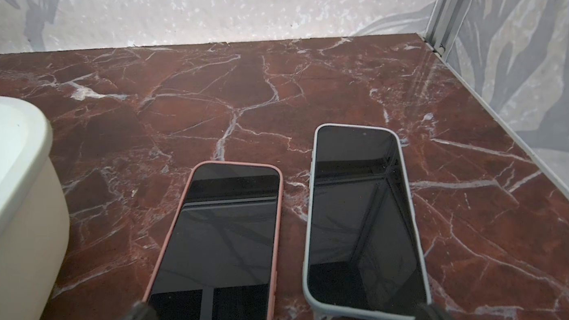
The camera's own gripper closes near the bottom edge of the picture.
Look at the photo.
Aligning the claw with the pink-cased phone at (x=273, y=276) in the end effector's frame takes 8 mm to the left and 53 mm down.
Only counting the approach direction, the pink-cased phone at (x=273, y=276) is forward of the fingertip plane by 61 mm.
